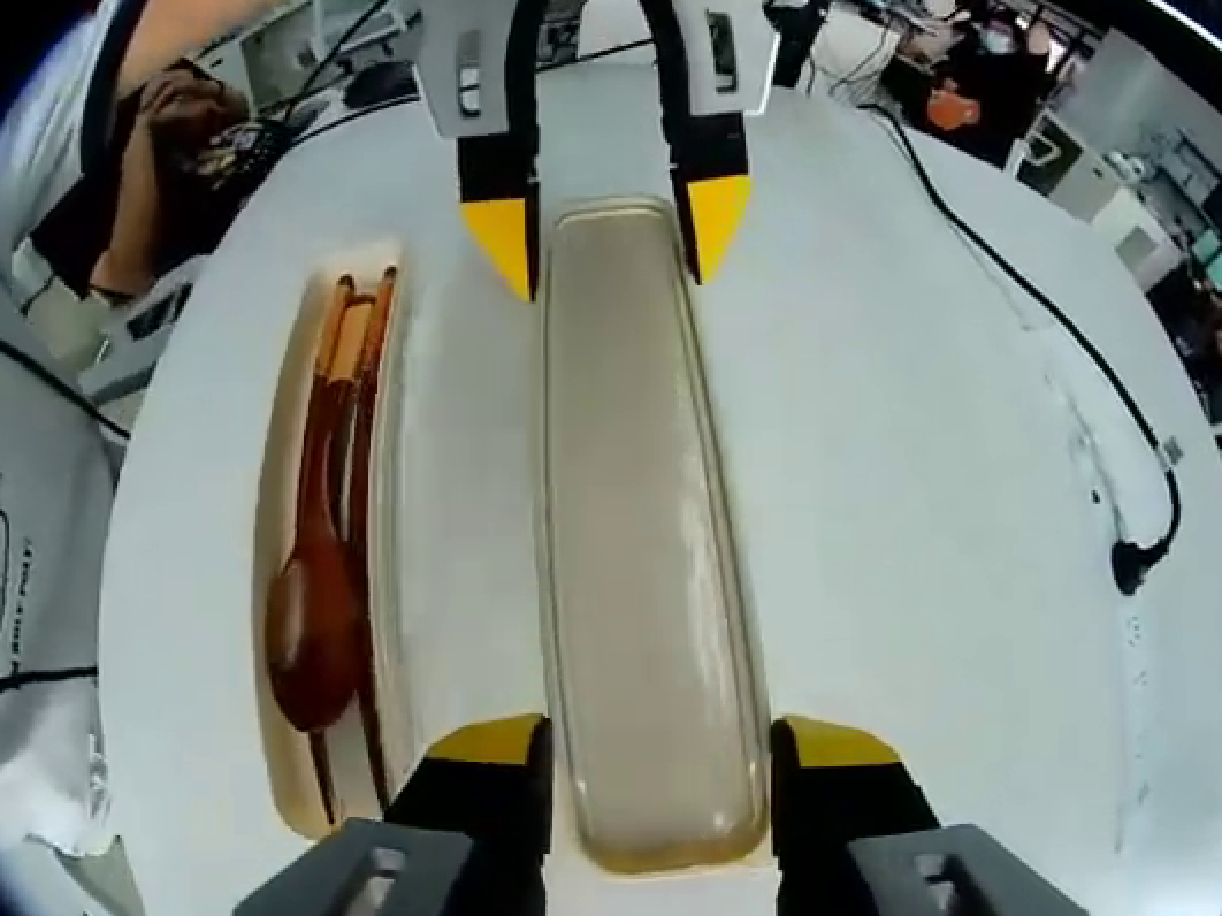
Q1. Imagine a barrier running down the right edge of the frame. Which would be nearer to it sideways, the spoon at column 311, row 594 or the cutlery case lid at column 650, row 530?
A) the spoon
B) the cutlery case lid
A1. B

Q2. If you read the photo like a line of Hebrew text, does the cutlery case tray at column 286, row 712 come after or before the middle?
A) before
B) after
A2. B

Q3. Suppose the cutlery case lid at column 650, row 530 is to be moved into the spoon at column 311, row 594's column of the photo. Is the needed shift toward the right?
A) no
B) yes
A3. A

